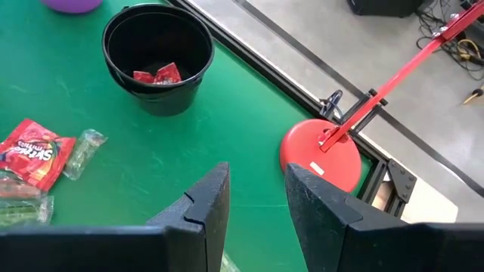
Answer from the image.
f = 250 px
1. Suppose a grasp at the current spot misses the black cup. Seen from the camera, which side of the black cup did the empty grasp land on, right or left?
Right.
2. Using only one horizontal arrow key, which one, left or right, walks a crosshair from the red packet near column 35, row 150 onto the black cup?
Right.
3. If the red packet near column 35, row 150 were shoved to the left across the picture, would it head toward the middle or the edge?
The edge.
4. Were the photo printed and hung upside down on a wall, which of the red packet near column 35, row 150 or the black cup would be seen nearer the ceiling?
The red packet.
